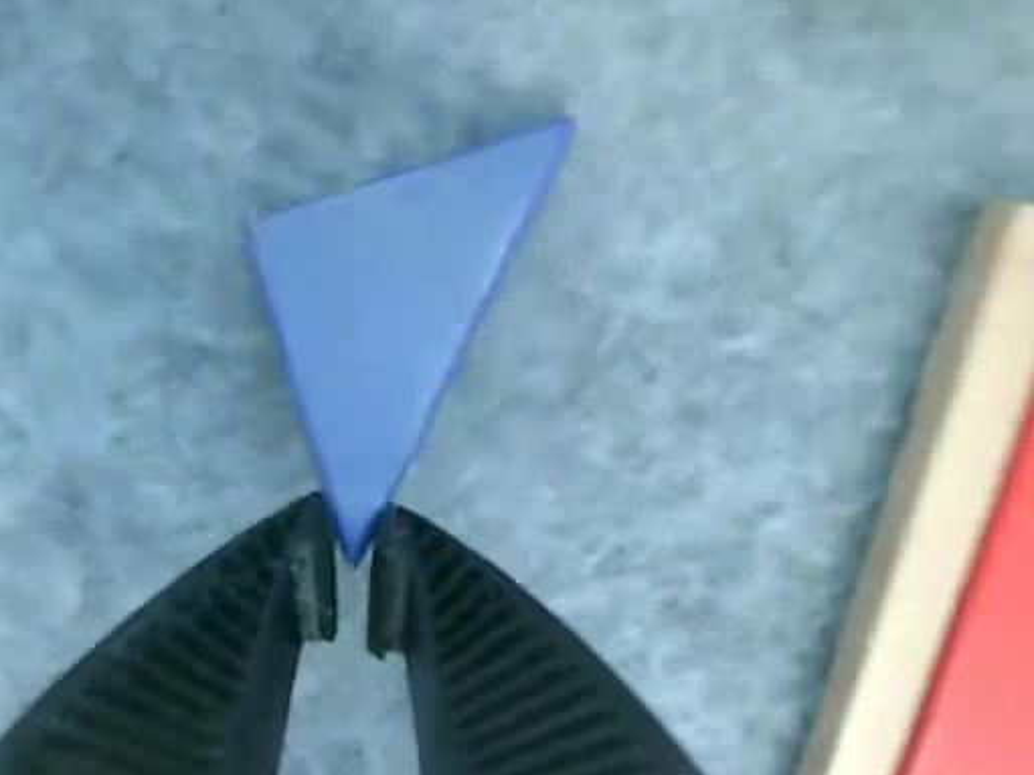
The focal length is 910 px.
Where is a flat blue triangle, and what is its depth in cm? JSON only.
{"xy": [395, 288], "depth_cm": 12.0}
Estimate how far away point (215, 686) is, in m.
0.090
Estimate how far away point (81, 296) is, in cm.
13.8
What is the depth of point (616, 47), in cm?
12.6
